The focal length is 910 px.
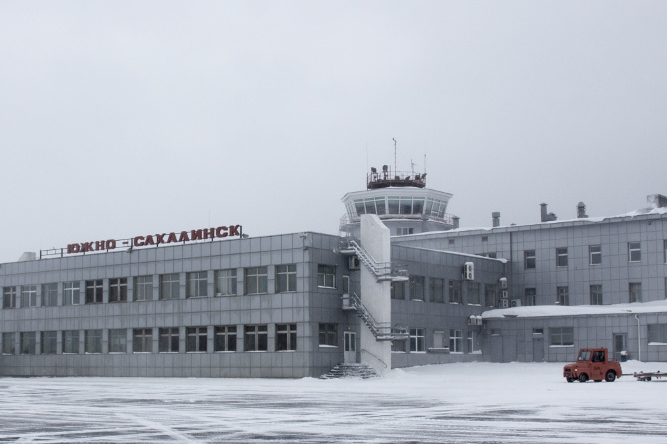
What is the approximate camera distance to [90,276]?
73.2m

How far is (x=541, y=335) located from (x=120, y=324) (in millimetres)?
33527

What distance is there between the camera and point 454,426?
22688mm

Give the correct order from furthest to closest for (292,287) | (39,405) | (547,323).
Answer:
(547,323) > (292,287) > (39,405)

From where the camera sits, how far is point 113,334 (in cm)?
7115

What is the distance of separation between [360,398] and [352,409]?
6983 millimetres

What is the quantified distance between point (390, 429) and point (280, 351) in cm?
4051

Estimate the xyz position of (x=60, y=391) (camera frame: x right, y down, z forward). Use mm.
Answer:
(-13540, 8421, 44077)

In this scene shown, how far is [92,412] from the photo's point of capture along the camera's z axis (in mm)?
27921

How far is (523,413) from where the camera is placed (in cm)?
2725

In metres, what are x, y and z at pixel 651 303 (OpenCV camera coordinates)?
(24.53, 6.39, 72.04)

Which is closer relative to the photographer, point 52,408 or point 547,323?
point 52,408

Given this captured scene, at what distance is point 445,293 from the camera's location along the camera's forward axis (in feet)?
234

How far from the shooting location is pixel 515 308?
76221 mm

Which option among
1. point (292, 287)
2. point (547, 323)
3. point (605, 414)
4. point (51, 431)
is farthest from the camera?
point (547, 323)

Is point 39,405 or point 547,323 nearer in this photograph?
point 39,405

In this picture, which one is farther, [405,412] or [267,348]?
[267,348]

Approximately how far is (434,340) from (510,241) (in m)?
16.0

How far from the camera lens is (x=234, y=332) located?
64.8 metres

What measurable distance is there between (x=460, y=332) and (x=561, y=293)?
10.5 m

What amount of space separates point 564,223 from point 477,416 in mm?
54431

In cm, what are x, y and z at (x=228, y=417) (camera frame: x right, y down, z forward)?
(-304, 564, 2584)

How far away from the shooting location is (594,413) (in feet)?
87.9
